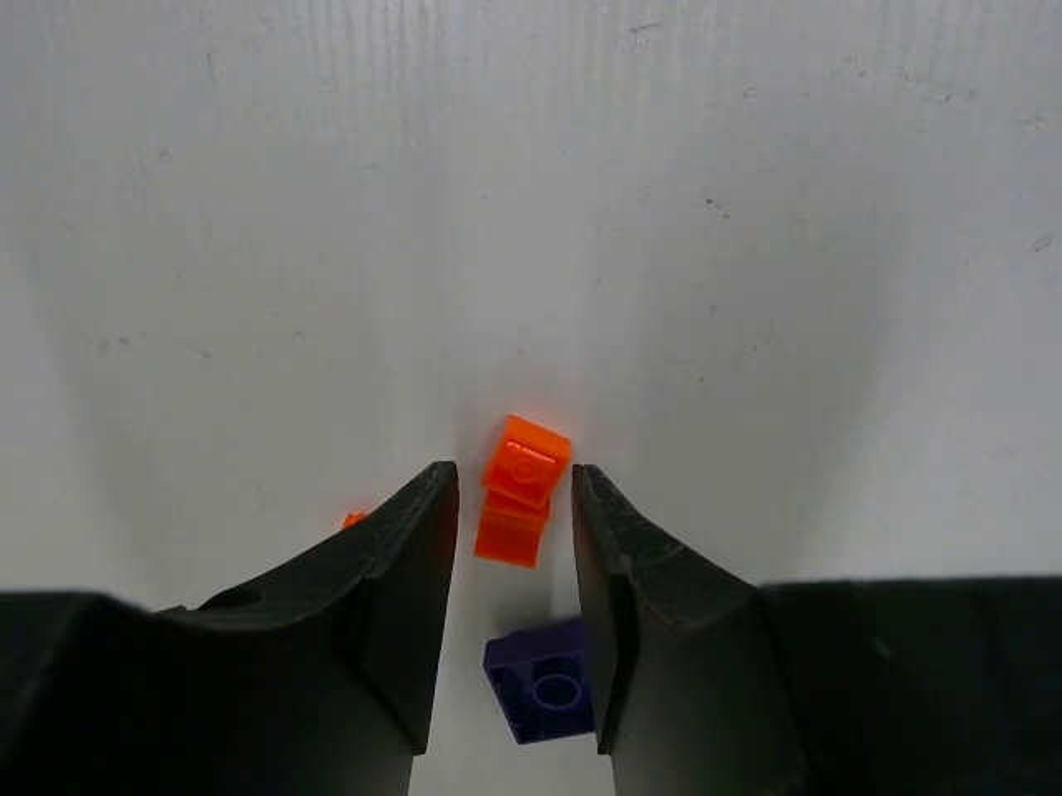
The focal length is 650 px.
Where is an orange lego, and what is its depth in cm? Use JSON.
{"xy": [528, 463], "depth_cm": 15.1}
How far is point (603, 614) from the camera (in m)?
0.087
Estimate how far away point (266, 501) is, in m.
0.166
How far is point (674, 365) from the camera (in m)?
0.146
